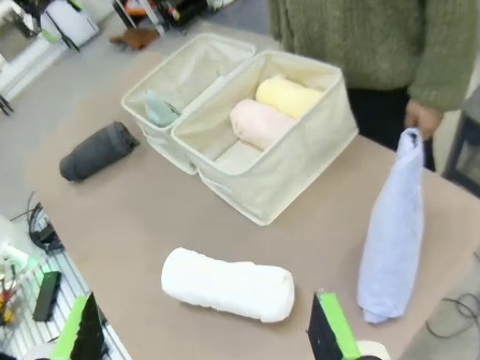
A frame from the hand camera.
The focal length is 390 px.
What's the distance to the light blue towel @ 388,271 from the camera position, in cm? 48 centimeters.
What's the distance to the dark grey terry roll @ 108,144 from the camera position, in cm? 95 centimeters.
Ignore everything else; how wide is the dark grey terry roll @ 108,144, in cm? 9 centimeters.
